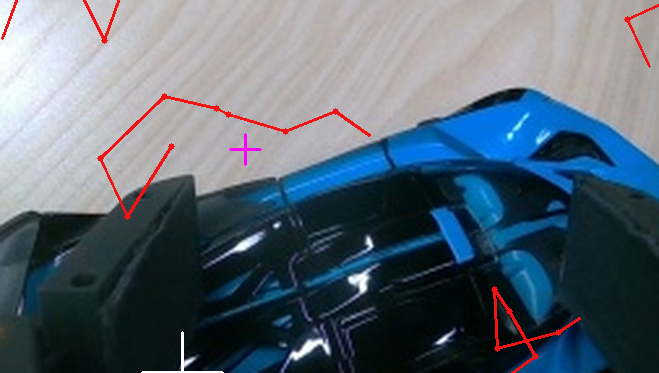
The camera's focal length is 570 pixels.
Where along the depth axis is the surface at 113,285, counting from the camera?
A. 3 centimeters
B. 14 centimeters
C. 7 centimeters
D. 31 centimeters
C

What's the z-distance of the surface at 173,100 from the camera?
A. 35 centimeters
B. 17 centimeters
B

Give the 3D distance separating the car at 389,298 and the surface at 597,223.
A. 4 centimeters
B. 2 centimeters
A

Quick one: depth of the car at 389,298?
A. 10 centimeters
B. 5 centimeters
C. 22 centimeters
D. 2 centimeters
A

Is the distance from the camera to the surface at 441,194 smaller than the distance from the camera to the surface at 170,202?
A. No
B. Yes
A

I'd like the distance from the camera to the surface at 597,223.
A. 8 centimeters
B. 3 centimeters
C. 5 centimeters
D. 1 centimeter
A

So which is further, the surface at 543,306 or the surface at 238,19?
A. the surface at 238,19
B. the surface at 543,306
A

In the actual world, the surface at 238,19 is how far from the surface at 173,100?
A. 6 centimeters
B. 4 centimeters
B

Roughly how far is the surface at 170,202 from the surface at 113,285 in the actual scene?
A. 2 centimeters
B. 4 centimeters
A

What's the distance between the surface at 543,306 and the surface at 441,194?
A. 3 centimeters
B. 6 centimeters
A

